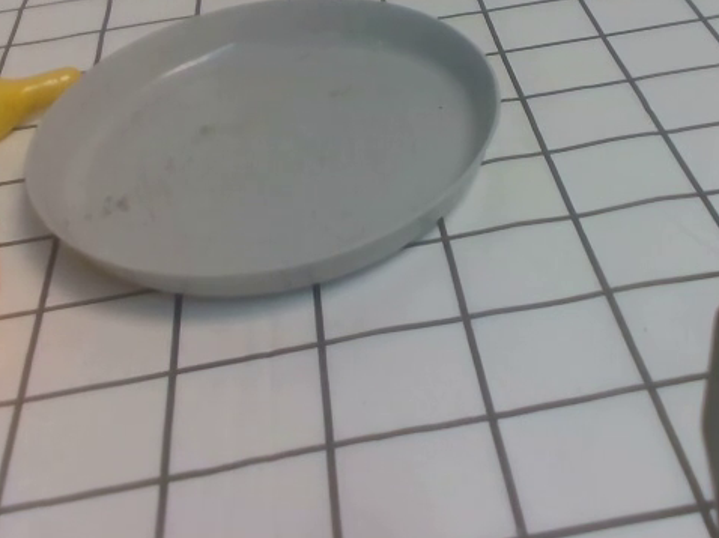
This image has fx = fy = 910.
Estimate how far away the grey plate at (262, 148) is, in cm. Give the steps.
Real size ≈ 19.4 cm
Edges: (33, 205), (497, 89)
Apparent size = √((497 − 33)² + (205 − 89)²) = 478 px
Depth = focal length × real size / apparent size = 910 × 19.4 / 478 = 36.9 cm
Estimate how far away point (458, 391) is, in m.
0.295
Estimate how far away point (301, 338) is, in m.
0.317
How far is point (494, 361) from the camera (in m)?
0.303
